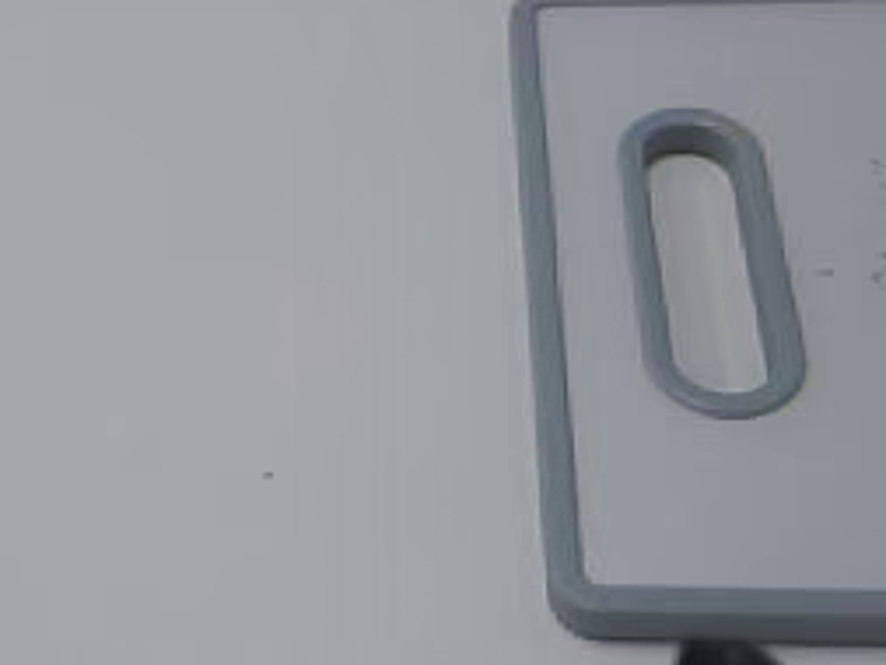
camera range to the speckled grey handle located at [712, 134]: 48.8 cm
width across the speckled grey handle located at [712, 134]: 4.1 cm
